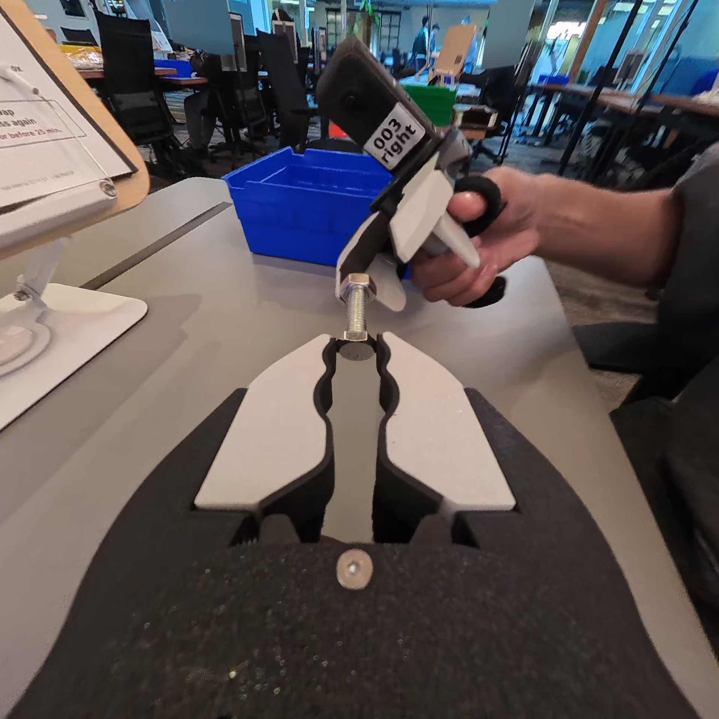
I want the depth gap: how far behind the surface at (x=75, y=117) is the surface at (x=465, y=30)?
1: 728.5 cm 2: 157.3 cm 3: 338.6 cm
2: 157.3 cm
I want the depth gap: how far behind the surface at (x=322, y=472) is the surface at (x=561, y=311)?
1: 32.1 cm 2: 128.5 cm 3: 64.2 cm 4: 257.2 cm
1: 32.1 cm
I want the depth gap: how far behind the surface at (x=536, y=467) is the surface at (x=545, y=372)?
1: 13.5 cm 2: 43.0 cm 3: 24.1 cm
3: 24.1 cm
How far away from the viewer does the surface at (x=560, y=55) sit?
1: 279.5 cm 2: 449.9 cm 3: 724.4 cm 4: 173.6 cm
2: 449.9 cm
